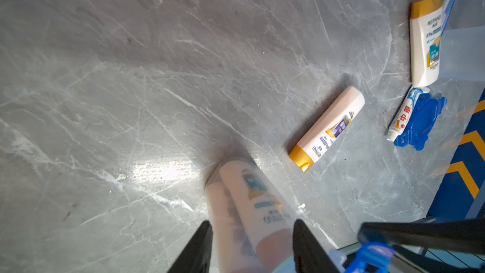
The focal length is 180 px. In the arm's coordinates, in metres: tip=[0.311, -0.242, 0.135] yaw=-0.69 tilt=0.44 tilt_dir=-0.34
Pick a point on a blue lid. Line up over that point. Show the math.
Blue lid: pixel (428, 108)
Spot straight below the gripper: (209, 142)
Error right in the picture ≈ 0.390 m
Error up in the picture ≈ 0.002 m
Picture right, in the arm's axes = (cos(yaw), sin(yaw)) = (cos(-0.69), sin(-0.69)) = (0.771, -0.637)
Picture up, in the arm's axes = (-sin(yaw), cos(yaw)) = (0.637, 0.771)
Move = error right × picture right + error up × picture up = 0.390 × (0.771, -0.637) + 0.002 × (0.637, 0.771) = (0.302, -0.247) m
New position = tip + move = (0.311, -0.242) + (0.302, -0.247) = (0.613, -0.489) m
Length of the move = √(0.302² + (-0.247)²) = 0.390 m
Already lined up (within 0.02 m)? 0.390 ≥ 0.02, so no
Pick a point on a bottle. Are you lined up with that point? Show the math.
Bottle: pixel (316, 141)
Spot straight below the gripper: (209, 142)
Error right in the picture ≈ 0.127 m
Error up in the picture ≈ -0.011 m
Picture right, in the arm's axes = (cos(yaw), sin(yaw)) = (cos(-0.69), sin(-0.69)) = (0.771, -0.637)
Picture up, in the arm's axes = (-sin(yaw), cos(yaw)) = (0.637, 0.771)
Move = error right × picture right + error up × picture up = 0.127 × (0.771, -0.637) + (-0.011) × (0.637, 0.771) = (0.091, -0.089) m
New position = tip + move = (0.311, -0.242) + (0.091, -0.089) = (0.402, -0.331) m
Length of the move = √(0.091² + (-0.089)²) = 0.127 m
Lined up (within 0.02 m)? 0.127 ≥ 0.02, so no
